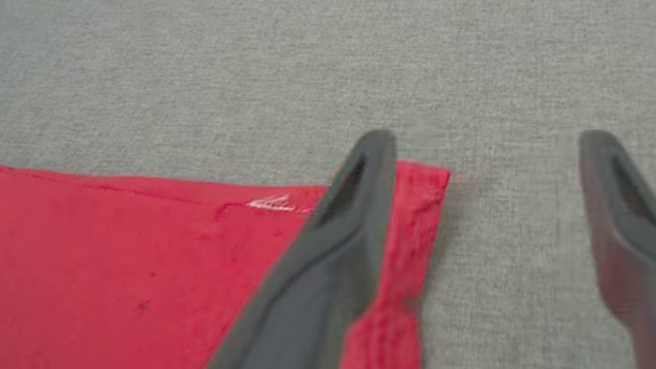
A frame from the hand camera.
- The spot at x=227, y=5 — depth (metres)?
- 0.338 metres
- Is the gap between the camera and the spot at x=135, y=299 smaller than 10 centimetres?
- no
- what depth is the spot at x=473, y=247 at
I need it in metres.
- 0.208 metres
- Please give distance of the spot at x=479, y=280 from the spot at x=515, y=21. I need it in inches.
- 5.2 inches
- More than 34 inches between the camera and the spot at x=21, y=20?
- no
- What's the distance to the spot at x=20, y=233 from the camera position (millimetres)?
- 280 millimetres
